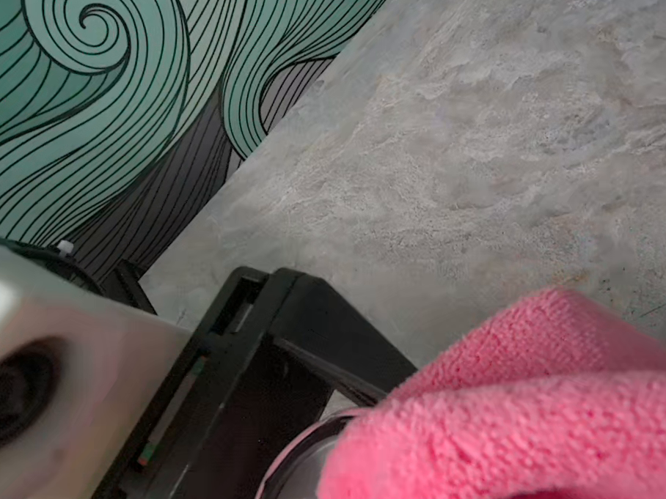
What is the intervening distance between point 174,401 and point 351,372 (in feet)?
0.169

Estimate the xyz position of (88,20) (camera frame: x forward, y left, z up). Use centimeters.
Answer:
(59.1, 24.9, 22.1)

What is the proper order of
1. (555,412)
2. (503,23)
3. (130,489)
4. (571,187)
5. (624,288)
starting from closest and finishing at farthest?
(555,412) < (130,489) < (624,288) < (571,187) < (503,23)

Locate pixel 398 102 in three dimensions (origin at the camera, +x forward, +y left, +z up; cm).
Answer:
(57.1, -7.9, 15.4)

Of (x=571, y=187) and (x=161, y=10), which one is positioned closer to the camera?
(x=571, y=187)

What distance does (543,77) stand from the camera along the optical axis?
0.469 meters

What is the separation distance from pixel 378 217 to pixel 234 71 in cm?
31.5

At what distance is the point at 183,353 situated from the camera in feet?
0.491

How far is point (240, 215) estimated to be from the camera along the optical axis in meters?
0.623

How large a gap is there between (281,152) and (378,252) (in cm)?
23.3

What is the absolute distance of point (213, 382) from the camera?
0.453ft

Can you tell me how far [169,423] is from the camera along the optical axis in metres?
0.141

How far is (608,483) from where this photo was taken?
55mm

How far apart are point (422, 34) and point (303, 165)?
0.679ft

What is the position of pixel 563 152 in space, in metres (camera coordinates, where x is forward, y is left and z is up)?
(0.411, -0.201, 0.078)

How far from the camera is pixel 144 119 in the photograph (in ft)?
2.161

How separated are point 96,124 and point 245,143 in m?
0.180

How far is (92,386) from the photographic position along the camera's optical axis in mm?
95

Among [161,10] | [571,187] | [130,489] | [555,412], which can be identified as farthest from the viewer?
[161,10]

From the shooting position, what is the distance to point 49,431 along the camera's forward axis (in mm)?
89

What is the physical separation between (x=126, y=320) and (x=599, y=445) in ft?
0.326

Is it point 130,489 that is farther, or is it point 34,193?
point 34,193

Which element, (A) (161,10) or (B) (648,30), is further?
(A) (161,10)
